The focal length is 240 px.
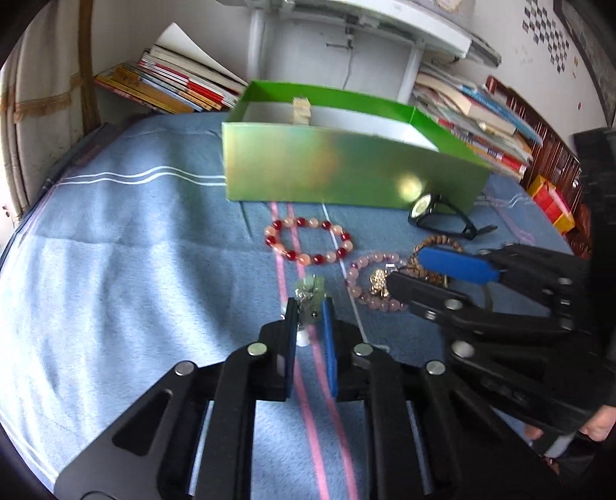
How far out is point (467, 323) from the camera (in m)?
0.078

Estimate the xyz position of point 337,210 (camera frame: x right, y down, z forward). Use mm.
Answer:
(27, -31, 214)

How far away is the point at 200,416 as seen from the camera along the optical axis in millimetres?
55

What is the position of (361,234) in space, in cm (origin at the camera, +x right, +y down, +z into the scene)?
(4.5, -0.9, 19.9)

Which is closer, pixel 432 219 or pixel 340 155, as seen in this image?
pixel 340 155

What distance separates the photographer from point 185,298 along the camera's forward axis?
0.131 meters

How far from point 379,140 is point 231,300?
0.519ft

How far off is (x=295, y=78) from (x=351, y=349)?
1.862ft

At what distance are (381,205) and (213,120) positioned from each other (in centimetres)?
29.6

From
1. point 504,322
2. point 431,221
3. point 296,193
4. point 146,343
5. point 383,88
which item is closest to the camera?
point 504,322

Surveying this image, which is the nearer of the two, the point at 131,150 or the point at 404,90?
the point at 131,150

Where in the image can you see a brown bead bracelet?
[435, 241]

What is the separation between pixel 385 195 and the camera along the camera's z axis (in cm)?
21.4

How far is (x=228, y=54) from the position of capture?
37.3 centimetres

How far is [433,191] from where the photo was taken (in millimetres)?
213

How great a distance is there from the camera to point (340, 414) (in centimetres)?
10.1

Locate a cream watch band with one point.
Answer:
[302,109]

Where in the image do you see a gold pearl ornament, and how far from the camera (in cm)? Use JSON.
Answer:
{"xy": [379, 283], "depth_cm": 15.4}

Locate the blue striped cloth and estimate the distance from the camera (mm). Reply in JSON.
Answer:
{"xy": [127, 246], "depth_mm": 149}

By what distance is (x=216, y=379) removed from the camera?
0.223 ft

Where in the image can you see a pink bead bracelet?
(356,290)

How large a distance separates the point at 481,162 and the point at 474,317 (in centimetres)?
22.5

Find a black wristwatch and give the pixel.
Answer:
(435, 213)
